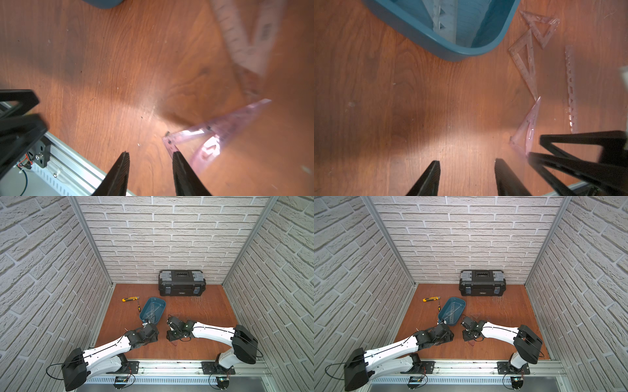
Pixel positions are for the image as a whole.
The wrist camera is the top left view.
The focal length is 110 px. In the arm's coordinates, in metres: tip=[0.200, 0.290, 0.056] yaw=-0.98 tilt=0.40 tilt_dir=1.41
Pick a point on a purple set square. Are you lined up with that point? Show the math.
Purple set square: pixel (212, 135)
Where the gripper would land: (165, 131)
Gap right in the image: about 0.054 m
Gap up in the image: about 0.003 m
Image right, in the arm's axes = (cos(yaw), sin(yaw)) = (cos(-0.98), sin(-0.98)) = (0.557, -0.830)
Image up, in the arm's axes = (-sin(yaw), cos(yaw)) = (0.830, 0.557)
Move = gap right * image right + gap up * image up = 0.054 * (0.557, -0.830) + 0.003 * (0.830, 0.557) = (0.033, -0.043) m
Target = tip + move = (0.200, 0.290) + (0.033, -0.043) = (0.233, 0.247) m
Length of the move = sqrt(0.033^2 + (-0.043)^2) = 0.054 m
Lined up (within 0.02 m)? 0.054 >= 0.02, so no
